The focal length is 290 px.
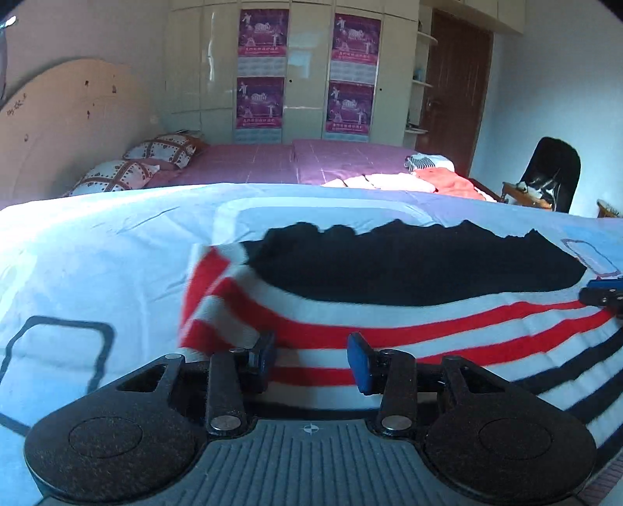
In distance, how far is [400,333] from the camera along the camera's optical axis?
0.562 feet

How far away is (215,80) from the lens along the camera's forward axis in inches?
75.44

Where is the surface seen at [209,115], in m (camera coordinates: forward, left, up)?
(2.084, 0.866, 1.303)

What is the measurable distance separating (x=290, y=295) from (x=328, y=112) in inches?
96.08

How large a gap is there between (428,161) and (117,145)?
173.0cm

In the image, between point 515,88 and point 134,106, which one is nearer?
point 134,106

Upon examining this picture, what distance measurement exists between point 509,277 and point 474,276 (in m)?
0.04

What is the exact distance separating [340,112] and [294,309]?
8.109 feet

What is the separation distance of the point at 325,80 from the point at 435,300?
2437mm

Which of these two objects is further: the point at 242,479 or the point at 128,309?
the point at 128,309

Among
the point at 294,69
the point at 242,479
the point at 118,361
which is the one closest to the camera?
the point at 242,479

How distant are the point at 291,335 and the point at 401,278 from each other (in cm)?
10.1

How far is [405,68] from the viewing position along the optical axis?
6.567ft

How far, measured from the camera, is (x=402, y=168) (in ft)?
4.64

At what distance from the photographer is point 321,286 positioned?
0.650ft

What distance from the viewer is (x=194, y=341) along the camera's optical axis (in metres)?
0.13

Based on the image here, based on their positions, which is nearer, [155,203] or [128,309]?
[128,309]

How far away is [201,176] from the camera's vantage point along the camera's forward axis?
125.7cm

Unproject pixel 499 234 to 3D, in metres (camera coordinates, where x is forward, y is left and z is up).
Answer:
(0.324, -0.243, 0.047)

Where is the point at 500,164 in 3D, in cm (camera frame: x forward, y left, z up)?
(267.5, -213.2, 120.9)

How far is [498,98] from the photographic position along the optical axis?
95.70 inches

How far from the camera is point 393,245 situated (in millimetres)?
263

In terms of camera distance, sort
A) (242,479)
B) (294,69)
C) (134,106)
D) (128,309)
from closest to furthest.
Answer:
(242,479) < (128,309) < (134,106) < (294,69)
